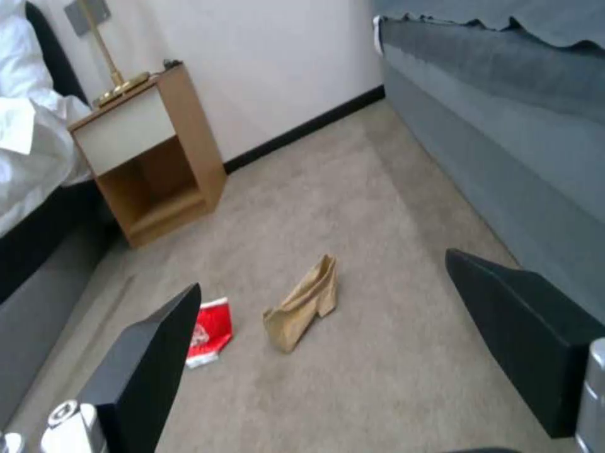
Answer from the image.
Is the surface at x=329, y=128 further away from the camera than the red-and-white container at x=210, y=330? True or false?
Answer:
True.
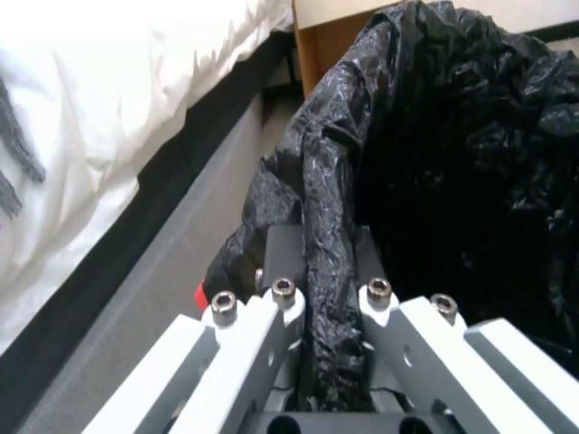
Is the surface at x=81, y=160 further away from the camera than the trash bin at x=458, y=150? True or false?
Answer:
True.
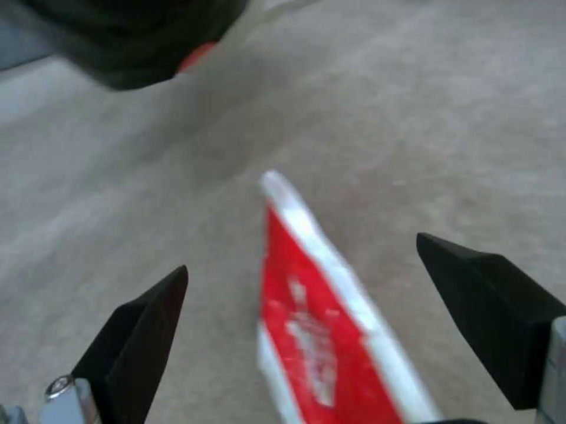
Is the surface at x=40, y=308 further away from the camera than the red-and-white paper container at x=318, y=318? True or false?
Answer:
True.
